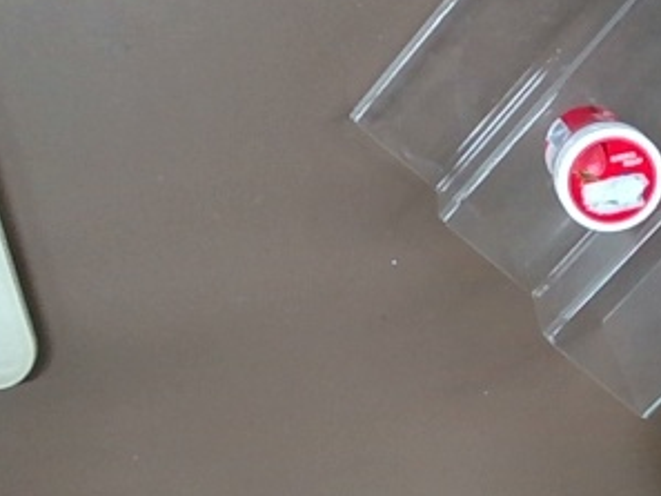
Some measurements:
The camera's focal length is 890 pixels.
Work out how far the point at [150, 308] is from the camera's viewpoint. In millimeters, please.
654 mm
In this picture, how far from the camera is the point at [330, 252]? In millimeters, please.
622 mm
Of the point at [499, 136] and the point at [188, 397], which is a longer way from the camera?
the point at [188, 397]
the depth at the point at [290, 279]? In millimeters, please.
633 mm
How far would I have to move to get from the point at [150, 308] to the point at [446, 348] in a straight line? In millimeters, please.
211 mm
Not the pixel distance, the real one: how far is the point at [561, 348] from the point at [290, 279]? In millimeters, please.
196 mm
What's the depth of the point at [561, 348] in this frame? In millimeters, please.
604 mm
